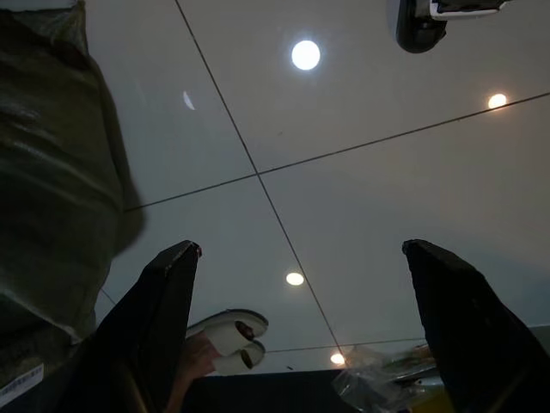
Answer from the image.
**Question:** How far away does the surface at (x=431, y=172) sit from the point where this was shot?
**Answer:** around 63.3 centimetres

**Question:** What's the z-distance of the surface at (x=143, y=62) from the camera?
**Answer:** around 56.9 centimetres

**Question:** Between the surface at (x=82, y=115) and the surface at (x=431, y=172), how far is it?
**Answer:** around 61.3 centimetres

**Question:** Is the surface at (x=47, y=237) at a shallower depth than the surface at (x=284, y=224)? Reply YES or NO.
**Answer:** YES

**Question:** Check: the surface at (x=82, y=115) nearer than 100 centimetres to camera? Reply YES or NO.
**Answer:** YES

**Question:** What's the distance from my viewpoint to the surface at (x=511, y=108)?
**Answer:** around 55.2 centimetres

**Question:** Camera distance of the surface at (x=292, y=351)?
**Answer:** around 102.5 centimetres

